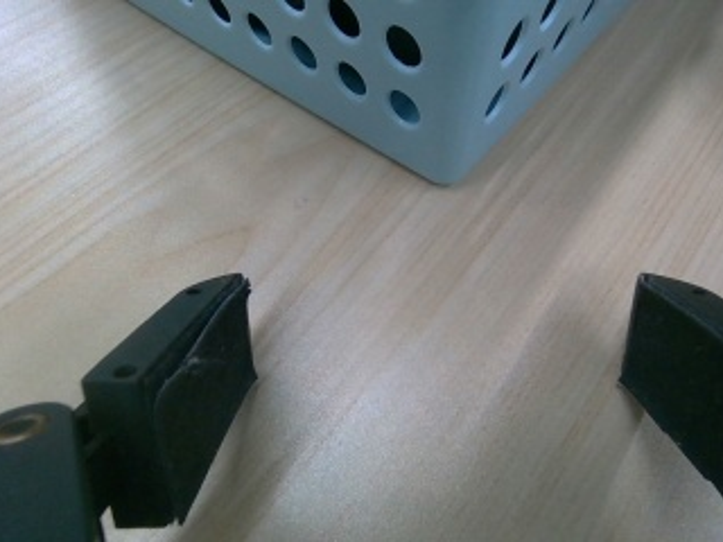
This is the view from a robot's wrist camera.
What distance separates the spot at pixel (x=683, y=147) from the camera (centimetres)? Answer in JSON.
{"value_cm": 13.1}

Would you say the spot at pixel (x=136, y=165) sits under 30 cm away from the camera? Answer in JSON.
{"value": true}

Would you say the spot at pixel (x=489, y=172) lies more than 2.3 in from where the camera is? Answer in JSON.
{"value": true}

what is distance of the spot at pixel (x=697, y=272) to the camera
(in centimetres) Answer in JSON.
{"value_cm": 11.2}

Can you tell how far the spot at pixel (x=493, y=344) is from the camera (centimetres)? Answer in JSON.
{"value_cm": 10.7}

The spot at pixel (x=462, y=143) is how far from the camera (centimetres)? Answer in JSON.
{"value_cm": 11.5}

